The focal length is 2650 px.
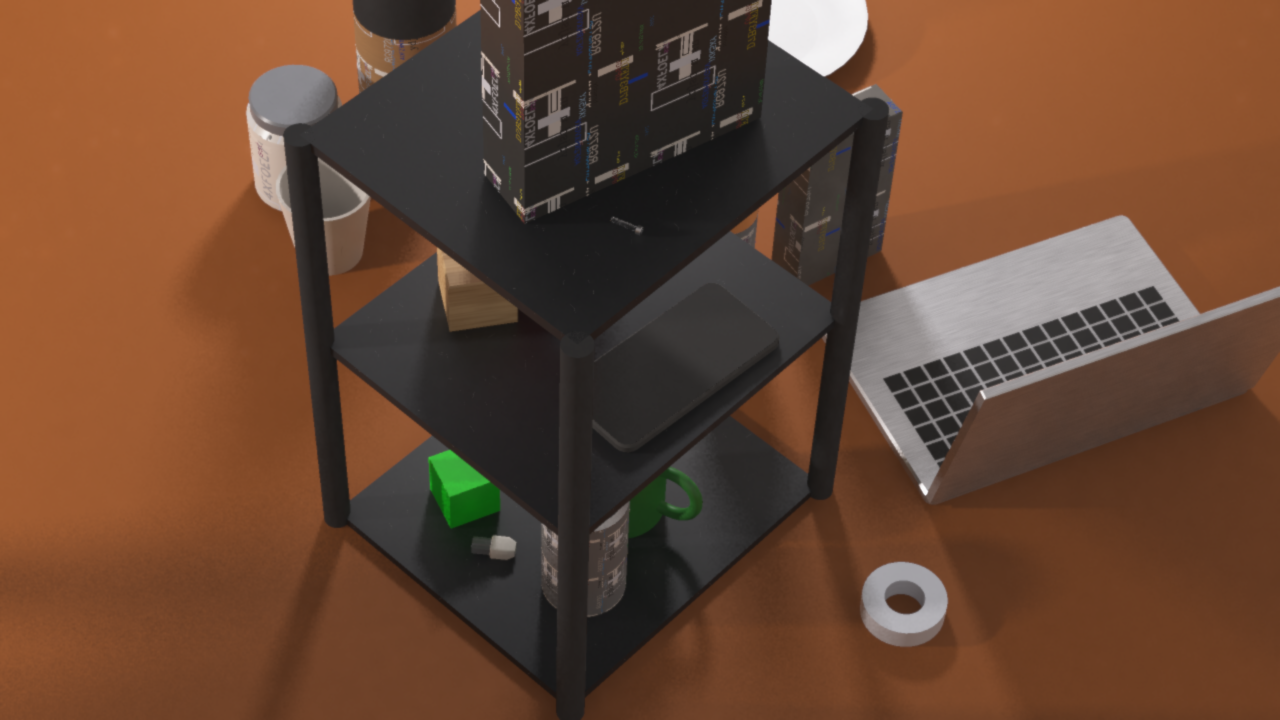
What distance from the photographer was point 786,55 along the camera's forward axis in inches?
72.24

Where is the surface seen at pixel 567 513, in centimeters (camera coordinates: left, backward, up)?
(4.9, -179.2, -10.4)

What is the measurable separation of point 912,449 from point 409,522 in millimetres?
414

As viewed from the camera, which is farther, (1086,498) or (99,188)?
(99,188)

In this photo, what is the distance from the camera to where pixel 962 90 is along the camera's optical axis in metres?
2.439

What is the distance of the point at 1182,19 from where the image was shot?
2.507 metres

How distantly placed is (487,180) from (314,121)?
0.520 metres

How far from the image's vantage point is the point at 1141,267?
90.28 inches

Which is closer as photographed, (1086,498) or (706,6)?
(706,6)

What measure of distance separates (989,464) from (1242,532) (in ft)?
0.711

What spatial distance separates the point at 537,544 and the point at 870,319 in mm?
364

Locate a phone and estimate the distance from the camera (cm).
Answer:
[675,364], 192.6 cm

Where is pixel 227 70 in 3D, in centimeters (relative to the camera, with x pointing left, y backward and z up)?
(37.8, -242.6, 26.5)

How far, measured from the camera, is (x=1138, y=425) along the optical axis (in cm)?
217.9

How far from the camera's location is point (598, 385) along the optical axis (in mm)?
1911

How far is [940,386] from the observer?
2.202 m

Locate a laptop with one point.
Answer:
[1036,327]

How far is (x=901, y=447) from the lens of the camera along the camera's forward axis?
216.2 centimetres

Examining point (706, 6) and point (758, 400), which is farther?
point (758, 400)
